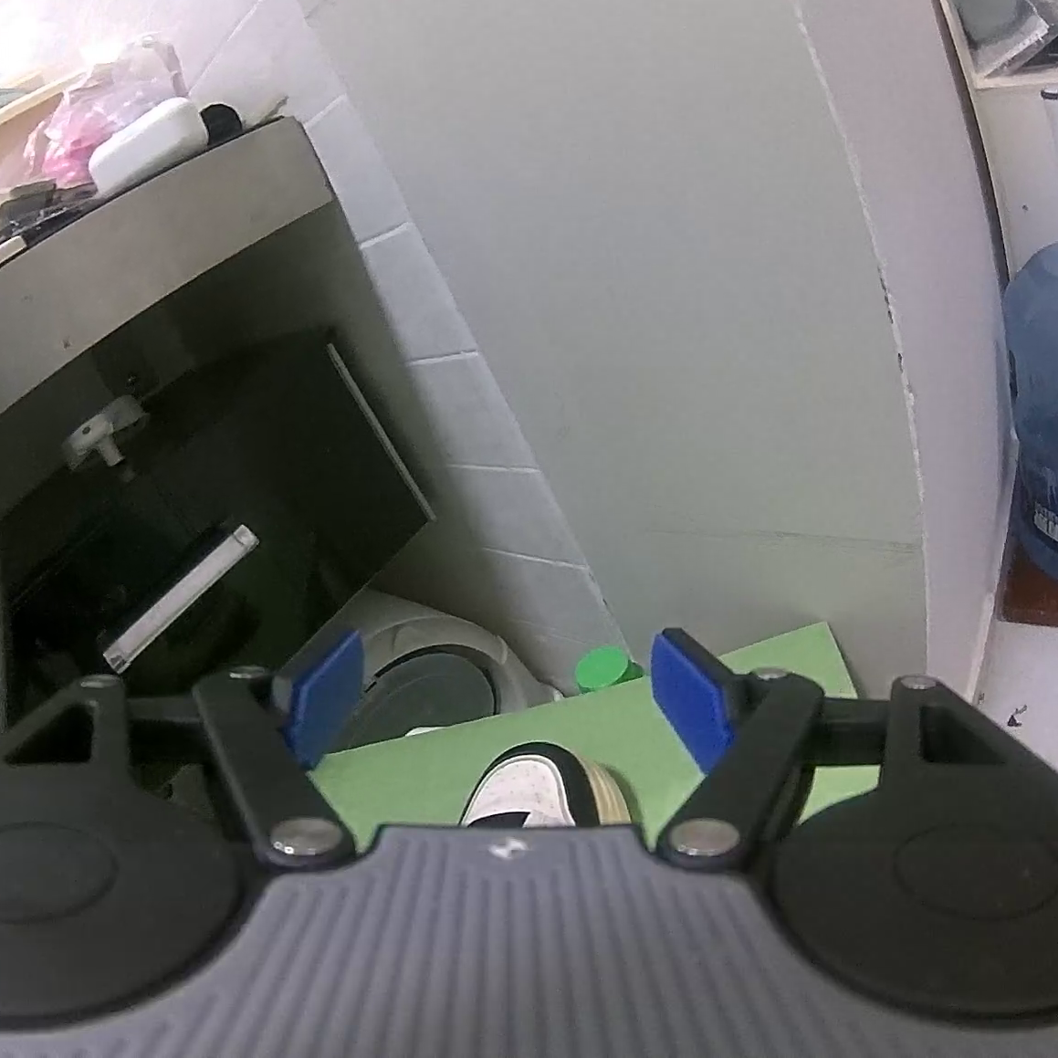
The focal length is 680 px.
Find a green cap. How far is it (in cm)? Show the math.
Location: (612, 660)
Endpoints: (575, 676), (629, 658)
Size in the image = sqrt((629 - 575)**2 + (676 - 658)**2) = 57 px
Real size ~ 4.7 cm
Depth = focal length * real size / size in the image = 680 * 4.7 / 57 = 56.1 cm
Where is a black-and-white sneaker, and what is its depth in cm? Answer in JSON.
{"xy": [536, 783], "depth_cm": 32.7}
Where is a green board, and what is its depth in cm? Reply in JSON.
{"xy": [414, 780], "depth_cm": 46.4}
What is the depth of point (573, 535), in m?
0.541
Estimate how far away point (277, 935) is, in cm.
4.2
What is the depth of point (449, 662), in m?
0.660
